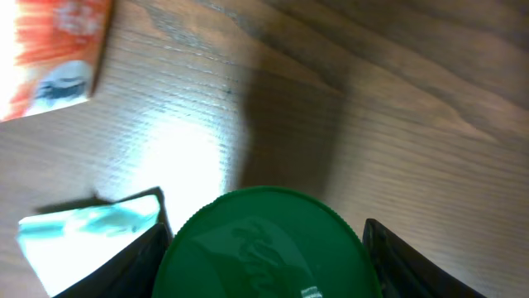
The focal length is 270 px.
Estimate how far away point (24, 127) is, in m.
0.153
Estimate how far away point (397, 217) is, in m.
0.179
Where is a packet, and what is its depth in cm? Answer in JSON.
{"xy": [52, 29], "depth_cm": 9.9}
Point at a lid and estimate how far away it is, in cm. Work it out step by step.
Pixel: (265, 244)
Opposite edges: (173, 242), (359, 242)
Apparent size = 359 − 173 = 186 px
Actual size ≈ 5.6 cm
Distance from the camera = focal length × actual size ÷ apparent size = 270 × 5.6 ÷ 186 = 8.1 cm
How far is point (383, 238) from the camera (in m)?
0.084
